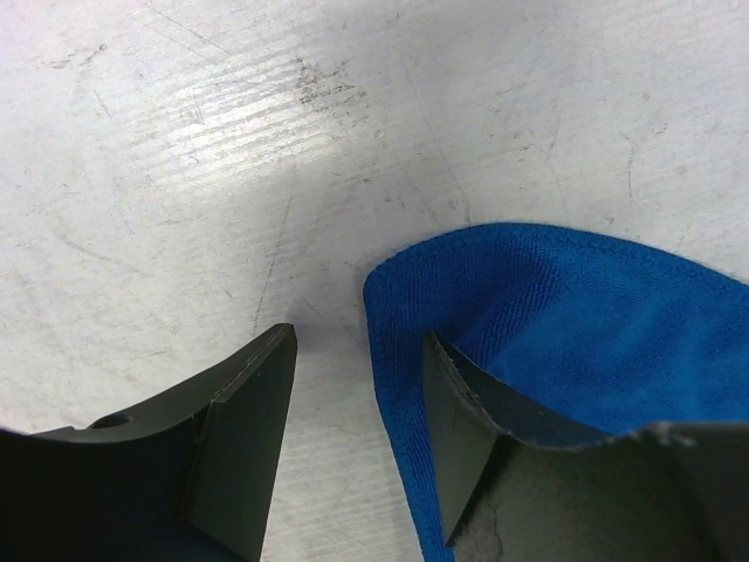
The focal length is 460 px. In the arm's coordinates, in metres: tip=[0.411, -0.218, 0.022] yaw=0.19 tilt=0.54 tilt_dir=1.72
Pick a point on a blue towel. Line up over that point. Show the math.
Blue towel: pixel (623, 334)
Going straight down, the gripper lands at: (357, 330)
Error right in the picture ≈ 0.090 m
Error up in the picture ≈ -0.001 m
Picture right, in the arm's axes = (cos(yaw), sin(yaw)) = (cos(0.19), sin(0.19)) = (0.982, 0.189)
Picture up, in the arm's axes = (-sin(yaw), cos(yaw)) = (-0.189, 0.982)
Move = error right × picture right + error up × picture up = 0.090 × (0.982, 0.189) + (-0.001) × (-0.189, 0.982) = (0.089, 0.016) m
New position = tip + move = (0.411, -0.218) + (0.089, 0.016) = (0.500, -0.202) m
Length of the move = √(0.089² + 0.016²) = 0.090 m
Already lined up (within 0.02 m)? 0.090 ≥ 0.02, so no
